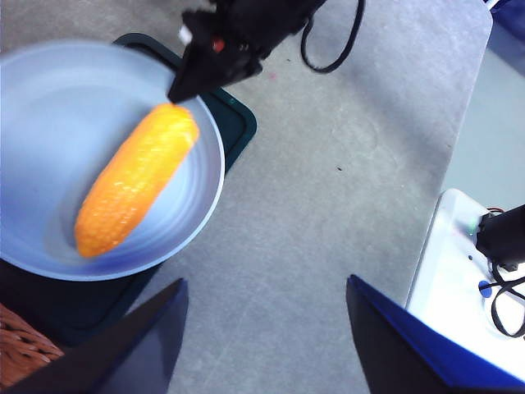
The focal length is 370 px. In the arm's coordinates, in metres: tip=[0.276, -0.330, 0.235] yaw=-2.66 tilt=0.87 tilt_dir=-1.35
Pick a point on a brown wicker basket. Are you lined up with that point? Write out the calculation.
Brown wicker basket: at (20, 354)
Spot straight below the gripper: (193, 347)
Offset right in the image ~ -0.105 m
Offset up in the image ~ -0.012 m
Image right, in the arm's axes = (cos(yaw), sin(yaw)) = (cos(-2.66), sin(-2.66)) = (-0.886, -0.463)
Image up, in the arm's axes = (-sin(yaw), cos(yaw)) = (0.463, -0.886)
Move = offset right * image right + offset up * image up = -0.105 * (-0.886, -0.463) + (-0.012) * (0.463, -0.886) = (0.087, 0.059) m
Target = tip + move = (0.276, -0.330) + (0.087, 0.059) = (0.363, -0.271) m
Length of the move = sqrt(0.087**2 + 0.059**2) = 0.105 m
Lined up (within 0.02 m)? 0.105 >= 0.02, so no
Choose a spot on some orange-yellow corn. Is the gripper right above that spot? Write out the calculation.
Orange-yellow corn: at (135, 189)
Spot straight below the gripper: (193, 347)
Offset right in the image ~ -0.060 m
Offset up in the image ~ 0.106 m
Image right, in the arm's axes = (cos(yaw), sin(yaw)) = (cos(-2.66), sin(-2.66)) = (-0.886, -0.463)
Image up, in the arm's axes = (-sin(yaw), cos(yaw)) = (0.463, -0.886)
Move = offset right * image right + offset up * image up = -0.060 * (-0.886, -0.463) + 0.106 * (0.463, -0.886) = (0.102, -0.066) m
Target = tip + move = (0.276, -0.330) + (0.102, -0.066) = (0.378, -0.396) m
Length of the move = sqrt(0.102**2 + (-0.066)**2) = 0.121 m
Lined up (within 0.02 m)? 0.121 >= 0.02, so no
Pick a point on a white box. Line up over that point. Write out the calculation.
White box: at (467, 272)
Spot straight below the gripper: (193, 347)
Offset right in the image ~ 0.311 m
Offset up in the image ~ 0.090 m
Image right, in the arm's axes = (cos(yaw), sin(yaw)) = (cos(-2.66), sin(-2.66)) = (-0.886, -0.463)
Image up, in the arm's axes = (-sin(yaw), cos(yaw)) = (0.463, -0.886)
Move = offset right * image right + offset up * image up = 0.311 * (-0.886, -0.463) + 0.090 * (0.463, -0.886) = (-0.234, -0.224) m
Target = tip + move = (0.276, -0.330) + (-0.234, -0.224) = (0.042, -0.554) m
Length of the move = sqrt((-0.234)**2 + (-0.224)**2) = 0.324 m
Lined up before moving (within 0.02 m)? 0.324 >= 0.02, so no
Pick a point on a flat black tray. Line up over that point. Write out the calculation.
Flat black tray: at (239, 123)
Spot straight below the gripper: (193, 347)
Offset right in the image ~ 0.026 m
Offset up in the image ~ 0.221 m
Image right, in the arm's axes = (cos(yaw), sin(yaw)) = (cos(-2.66), sin(-2.66)) = (-0.886, -0.463)
Image up, in the arm's axes = (-sin(yaw), cos(yaw)) = (0.463, -0.886)
Move = offset right * image right + offset up * image up = 0.026 * (-0.886, -0.463) + 0.221 * (0.463, -0.886) = (0.079, -0.208) m
Target = tip + move = (0.276, -0.330) + (0.079, -0.208) = (0.355, -0.538) m
Length of the move = sqrt(0.079**2 + (-0.208)**2) = 0.222 m
Lined up before moving (within 0.02 m)? 0.222 >= 0.02, so no
